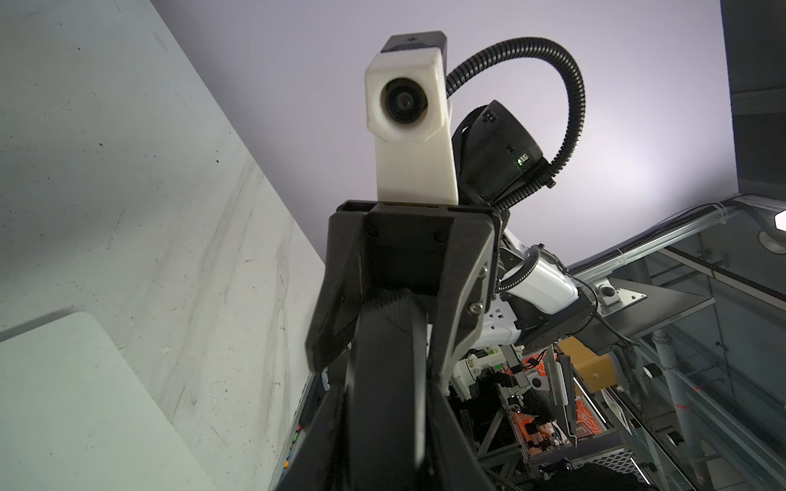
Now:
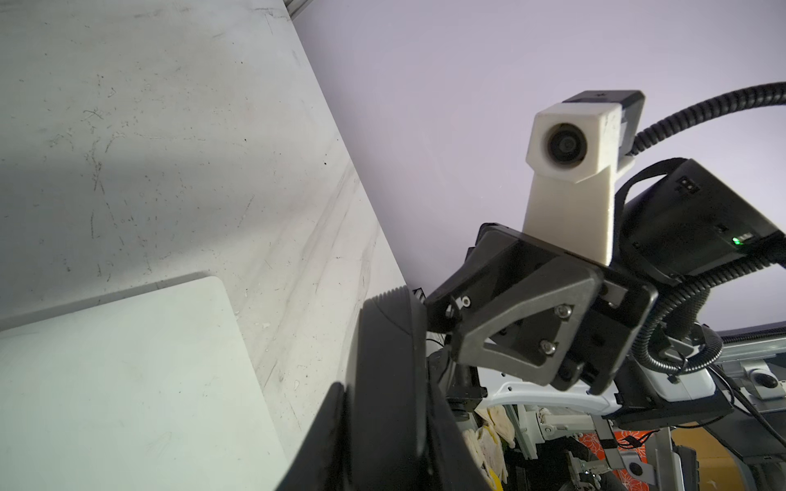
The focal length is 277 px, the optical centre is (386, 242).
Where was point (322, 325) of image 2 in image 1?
[237, 334]
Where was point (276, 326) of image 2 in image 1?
[179, 348]
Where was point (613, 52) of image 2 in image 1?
[481, 38]
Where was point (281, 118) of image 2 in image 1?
[150, 115]
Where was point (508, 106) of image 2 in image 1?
hidden
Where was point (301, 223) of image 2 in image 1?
[195, 231]
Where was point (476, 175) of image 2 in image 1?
hidden
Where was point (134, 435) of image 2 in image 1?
out of view
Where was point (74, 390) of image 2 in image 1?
out of view
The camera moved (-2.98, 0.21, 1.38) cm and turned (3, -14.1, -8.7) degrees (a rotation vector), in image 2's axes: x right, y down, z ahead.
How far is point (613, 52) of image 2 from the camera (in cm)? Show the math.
Same point in image 1: (481, 38)
Lens distortion: small, but non-square pixels can throw off triangulation
Depth ≈ 51.4 cm
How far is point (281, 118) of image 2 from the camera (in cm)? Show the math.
Same point in image 1: (150, 115)
Lens distortion: small, but non-square pixels can throw off triangulation
Depth ≈ 45.9 cm
